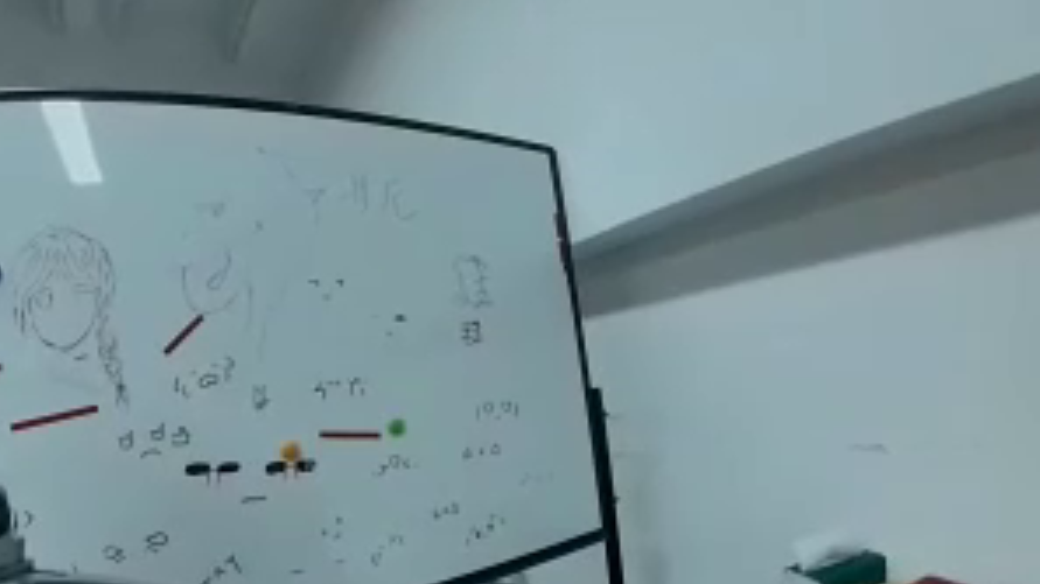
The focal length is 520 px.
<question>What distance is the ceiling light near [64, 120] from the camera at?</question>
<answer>It's about 64 cm away.</answer>
